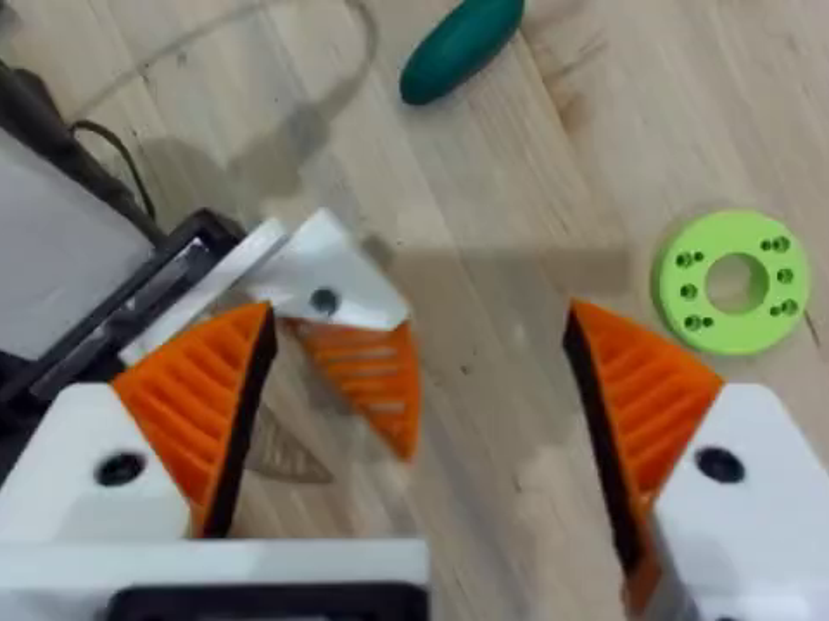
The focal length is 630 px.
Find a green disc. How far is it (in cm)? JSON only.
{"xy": [745, 330], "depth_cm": 38.6}
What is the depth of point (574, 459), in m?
0.41
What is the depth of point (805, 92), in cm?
39.4
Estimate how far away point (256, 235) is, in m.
0.22
